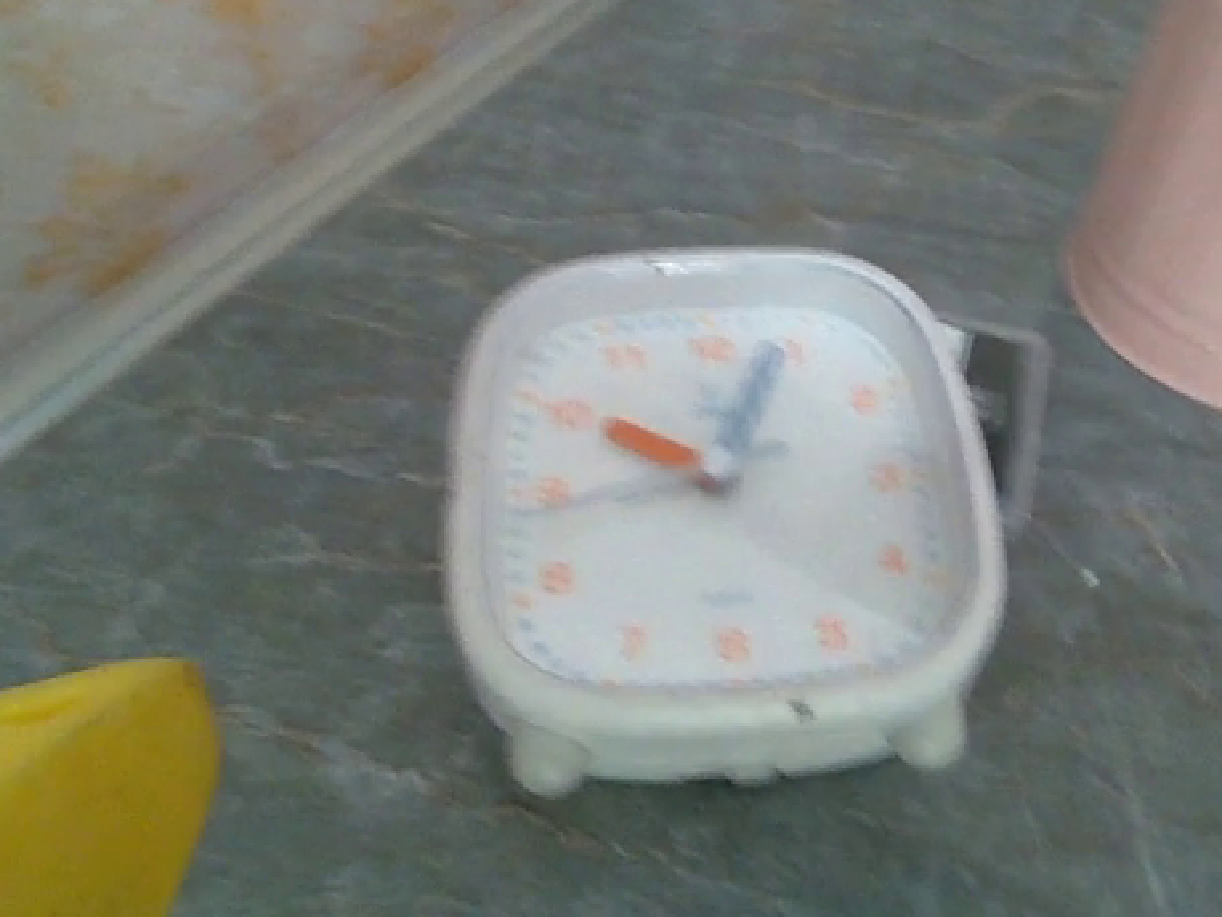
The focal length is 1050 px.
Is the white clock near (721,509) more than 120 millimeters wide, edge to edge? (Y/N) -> N.
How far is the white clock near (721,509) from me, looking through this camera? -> It's 17.8 centimeters away.
